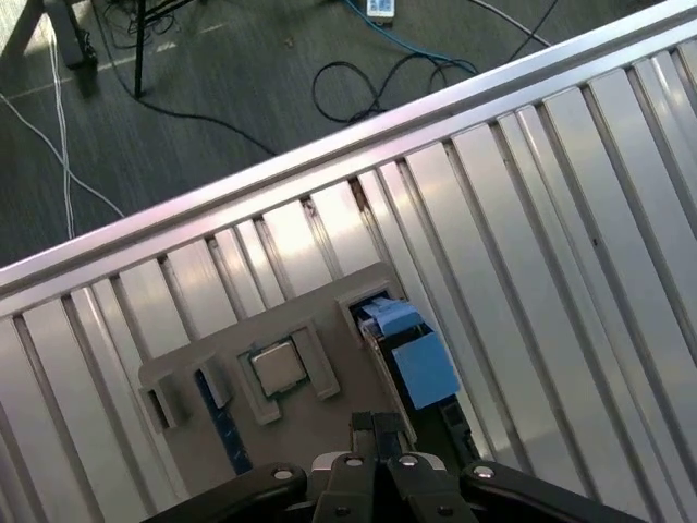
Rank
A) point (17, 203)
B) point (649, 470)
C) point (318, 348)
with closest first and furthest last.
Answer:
1. point (318, 348)
2. point (649, 470)
3. point (17, 203)

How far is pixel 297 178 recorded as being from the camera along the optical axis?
346 millimetres

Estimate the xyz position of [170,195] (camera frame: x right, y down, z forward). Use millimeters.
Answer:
(-481, -194, 1182)

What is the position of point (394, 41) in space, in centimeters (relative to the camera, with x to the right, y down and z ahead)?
(13.6, -62.4, 119.5)

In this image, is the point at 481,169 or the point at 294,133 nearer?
the point at 481,169

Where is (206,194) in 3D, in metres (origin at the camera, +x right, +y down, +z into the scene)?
(-0.108, -0.056, 0.334)

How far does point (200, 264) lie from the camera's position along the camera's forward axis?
0.333 m

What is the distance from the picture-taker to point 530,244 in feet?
1.111

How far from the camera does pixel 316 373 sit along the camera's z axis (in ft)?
1.036

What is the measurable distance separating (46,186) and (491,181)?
1.270 meters

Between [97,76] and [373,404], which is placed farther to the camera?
[97,76]

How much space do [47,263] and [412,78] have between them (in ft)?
3.582

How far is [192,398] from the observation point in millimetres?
320

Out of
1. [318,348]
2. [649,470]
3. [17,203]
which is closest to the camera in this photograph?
[318,348]

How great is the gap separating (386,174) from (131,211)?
104.8cm

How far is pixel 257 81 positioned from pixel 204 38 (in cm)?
19.1

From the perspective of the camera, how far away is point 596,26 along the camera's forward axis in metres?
1.221

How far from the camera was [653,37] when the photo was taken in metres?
0.341

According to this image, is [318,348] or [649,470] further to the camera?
[649,470]

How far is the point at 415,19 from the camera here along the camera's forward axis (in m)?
1.199

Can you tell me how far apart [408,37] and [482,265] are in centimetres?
107.3

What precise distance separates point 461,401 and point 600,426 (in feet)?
0.368

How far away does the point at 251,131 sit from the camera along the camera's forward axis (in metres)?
1.186
